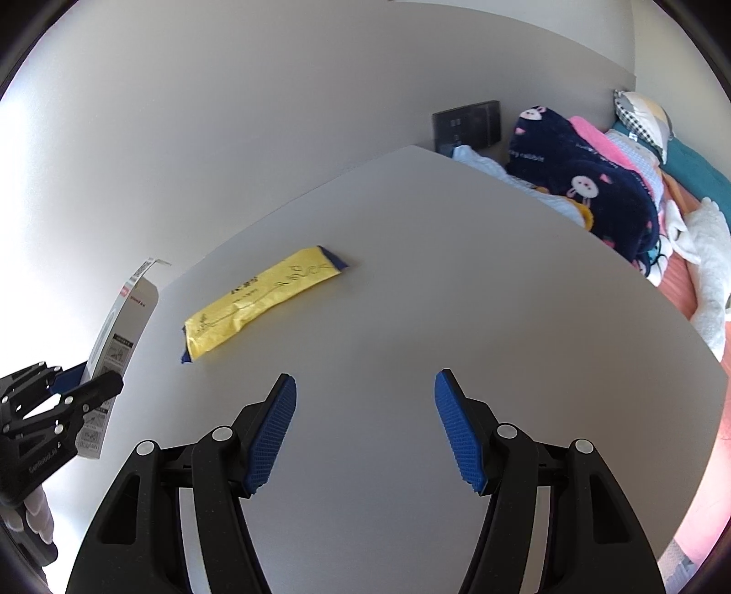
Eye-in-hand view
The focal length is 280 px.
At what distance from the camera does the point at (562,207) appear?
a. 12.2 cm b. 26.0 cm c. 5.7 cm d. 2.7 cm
b
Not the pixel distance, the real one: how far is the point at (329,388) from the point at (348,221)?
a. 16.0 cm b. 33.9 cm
a
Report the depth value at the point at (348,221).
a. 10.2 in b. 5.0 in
a
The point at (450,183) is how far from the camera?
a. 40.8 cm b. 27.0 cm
b
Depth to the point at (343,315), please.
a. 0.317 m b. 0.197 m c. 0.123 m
b
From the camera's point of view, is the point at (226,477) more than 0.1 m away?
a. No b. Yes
a
